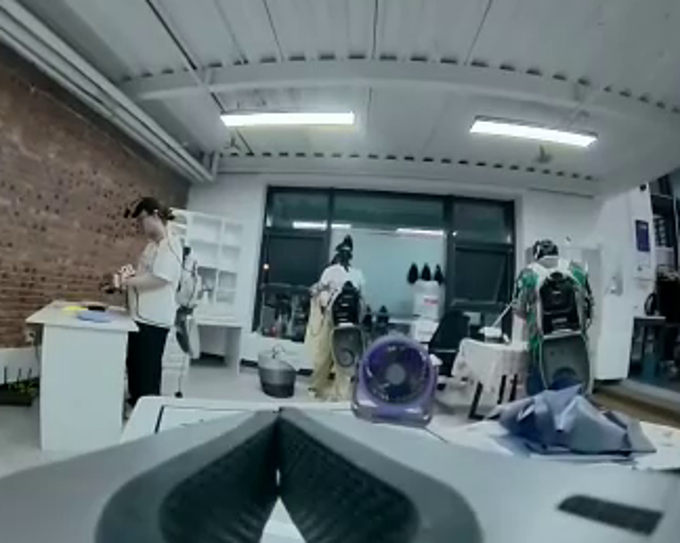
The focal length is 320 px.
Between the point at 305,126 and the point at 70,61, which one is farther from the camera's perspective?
the point at 305,126

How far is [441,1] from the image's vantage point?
5.382ft

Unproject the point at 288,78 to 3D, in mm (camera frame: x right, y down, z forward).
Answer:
(-353, -1511, 2217)

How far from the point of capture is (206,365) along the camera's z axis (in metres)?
3.522

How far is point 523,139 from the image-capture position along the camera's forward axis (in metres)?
3.310

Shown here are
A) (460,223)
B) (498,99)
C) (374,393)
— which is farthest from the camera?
(460,223)

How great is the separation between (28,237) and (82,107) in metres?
1.242

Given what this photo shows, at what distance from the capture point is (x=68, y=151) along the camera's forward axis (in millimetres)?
1906

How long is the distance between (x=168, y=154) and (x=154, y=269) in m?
1.946

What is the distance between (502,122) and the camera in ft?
7.900

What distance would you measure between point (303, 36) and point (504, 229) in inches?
142.49

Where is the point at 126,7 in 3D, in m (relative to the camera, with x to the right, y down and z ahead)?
(-1.357, -1.825, 1.439)

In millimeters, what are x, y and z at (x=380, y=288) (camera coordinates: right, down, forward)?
(557, 228, 4353)

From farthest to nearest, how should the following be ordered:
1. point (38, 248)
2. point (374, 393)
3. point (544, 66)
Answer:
point (544, 66), point (38, 248), point (374, 393)

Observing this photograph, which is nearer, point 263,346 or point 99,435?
point 99,435

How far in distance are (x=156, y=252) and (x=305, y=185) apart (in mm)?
2799

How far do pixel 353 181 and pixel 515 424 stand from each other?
12.135 ft

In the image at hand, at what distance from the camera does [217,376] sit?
3.207m

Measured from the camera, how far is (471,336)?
10.935 ft

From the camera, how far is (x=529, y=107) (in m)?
2.708

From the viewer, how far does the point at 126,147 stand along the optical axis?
2.634 m

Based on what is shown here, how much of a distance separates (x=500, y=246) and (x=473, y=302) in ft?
2.906
